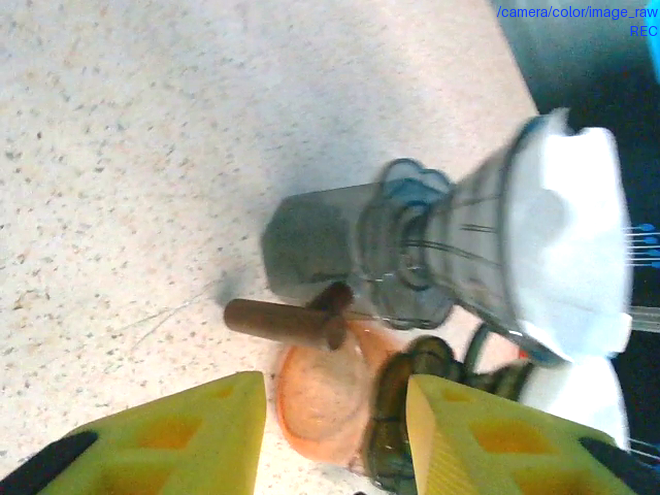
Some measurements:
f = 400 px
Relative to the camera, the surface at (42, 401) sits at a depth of 18.9 cm.
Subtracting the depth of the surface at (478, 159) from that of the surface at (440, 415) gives -39.8 cm.
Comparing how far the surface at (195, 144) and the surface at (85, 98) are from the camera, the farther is the surface at (195, 144).
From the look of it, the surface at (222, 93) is 25.4 cm from the camera.
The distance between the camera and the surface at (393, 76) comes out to 36.7 cm.
